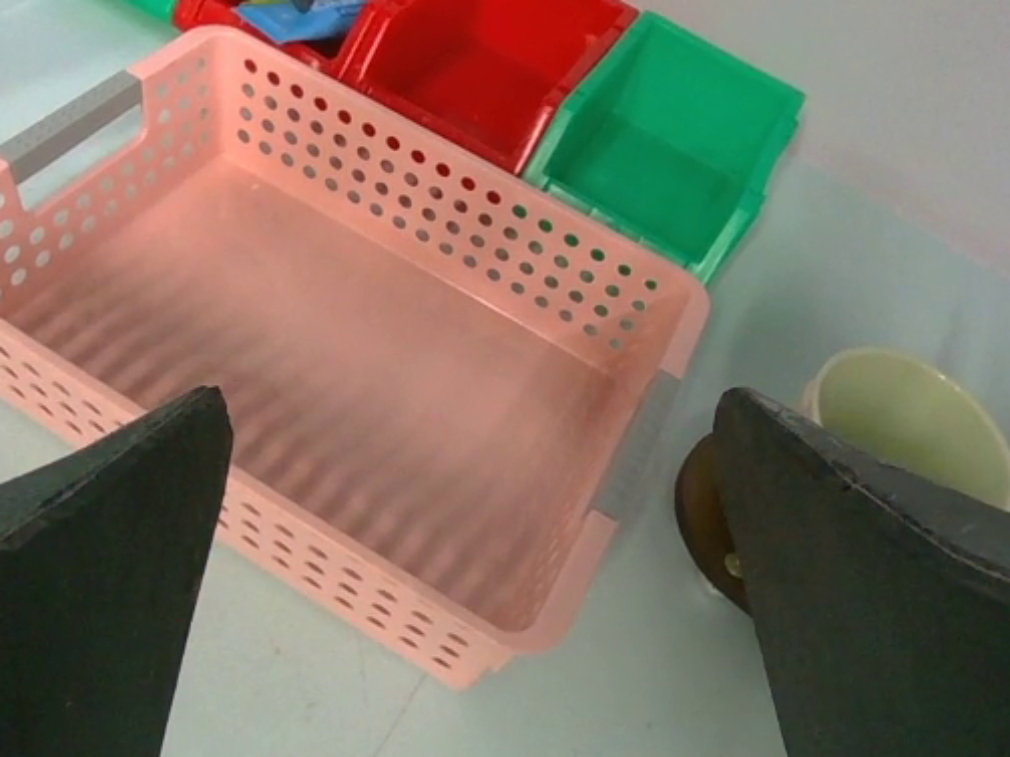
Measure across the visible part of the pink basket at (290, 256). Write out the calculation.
True span ≈ 29.5 cm
Edges: (20, 135), (617, 510)
Span in the image = sqrt((617 - 20)^2 + (510 - 135)^2) = 705 px
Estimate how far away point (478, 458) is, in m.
0.413
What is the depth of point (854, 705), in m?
0.095
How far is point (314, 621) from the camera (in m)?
0.349
